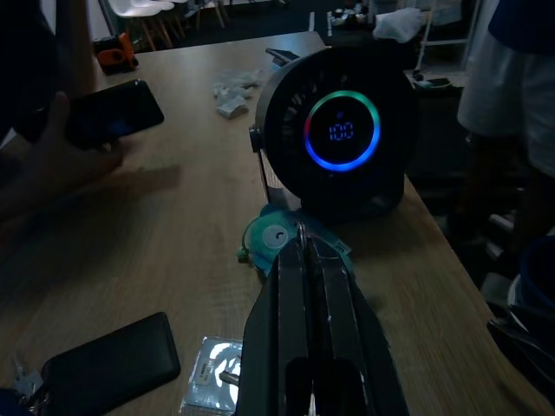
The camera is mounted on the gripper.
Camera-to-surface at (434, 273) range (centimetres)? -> 29.9 cm.
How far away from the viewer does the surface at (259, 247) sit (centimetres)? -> 29.3 cm.
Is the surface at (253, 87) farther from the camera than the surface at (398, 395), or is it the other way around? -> The surface at (253, 87).
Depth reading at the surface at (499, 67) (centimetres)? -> 81.6 cm.
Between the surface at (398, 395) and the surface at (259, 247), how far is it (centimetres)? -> 23.5 cm.
